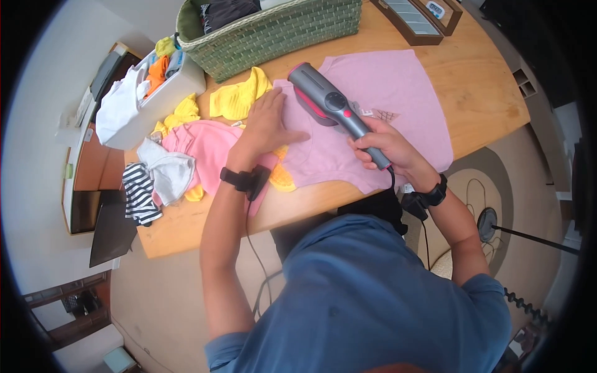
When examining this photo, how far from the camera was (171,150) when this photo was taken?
391mm

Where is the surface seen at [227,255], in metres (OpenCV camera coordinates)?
(-0.121, 0.122, 0.317)

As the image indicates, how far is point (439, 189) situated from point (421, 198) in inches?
1.61

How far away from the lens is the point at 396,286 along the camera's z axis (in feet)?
0.676

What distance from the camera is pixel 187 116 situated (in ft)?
1.340

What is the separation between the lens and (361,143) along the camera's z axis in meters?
0.281

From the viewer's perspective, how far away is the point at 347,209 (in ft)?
2.196

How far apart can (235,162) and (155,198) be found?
0.286 m

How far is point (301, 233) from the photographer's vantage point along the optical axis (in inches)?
22.74

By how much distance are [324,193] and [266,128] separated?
0.170 meters

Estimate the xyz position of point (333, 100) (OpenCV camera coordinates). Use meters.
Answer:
(0.065, -0.147, 0.294)

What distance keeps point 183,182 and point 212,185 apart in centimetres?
7.8

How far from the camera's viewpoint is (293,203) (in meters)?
0.394

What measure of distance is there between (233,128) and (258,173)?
0.427 ft

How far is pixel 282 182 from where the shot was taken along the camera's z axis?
1.298ft

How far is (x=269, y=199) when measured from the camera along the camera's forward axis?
39.7cm

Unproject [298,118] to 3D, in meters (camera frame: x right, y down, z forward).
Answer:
(0.009, -0.148, 0.388)

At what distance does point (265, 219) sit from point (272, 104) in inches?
9.47
